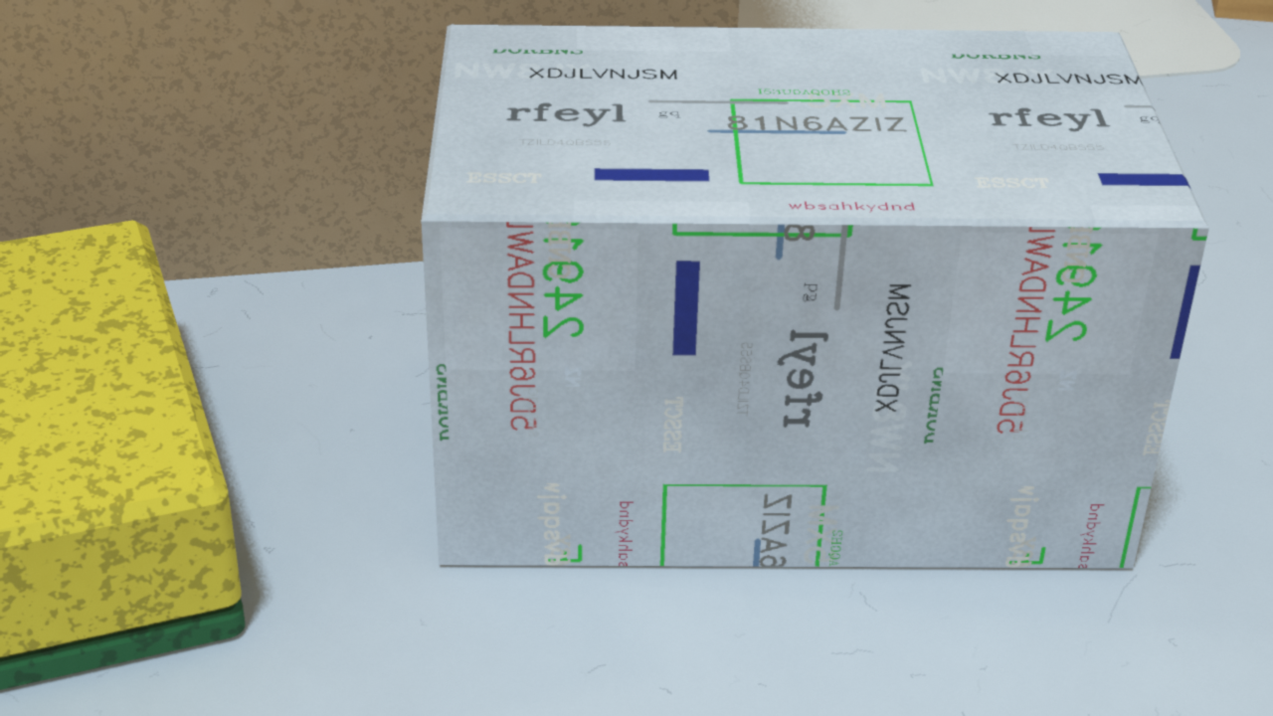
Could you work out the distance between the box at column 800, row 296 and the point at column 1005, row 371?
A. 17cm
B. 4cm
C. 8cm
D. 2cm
B

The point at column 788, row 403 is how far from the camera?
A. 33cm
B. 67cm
A

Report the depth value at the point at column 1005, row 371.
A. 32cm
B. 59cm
A

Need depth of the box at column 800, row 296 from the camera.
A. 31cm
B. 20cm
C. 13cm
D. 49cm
A

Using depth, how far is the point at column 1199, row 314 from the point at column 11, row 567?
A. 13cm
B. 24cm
B

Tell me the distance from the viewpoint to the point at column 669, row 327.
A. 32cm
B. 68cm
A

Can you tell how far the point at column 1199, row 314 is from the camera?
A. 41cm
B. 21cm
A

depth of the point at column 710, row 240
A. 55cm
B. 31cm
B

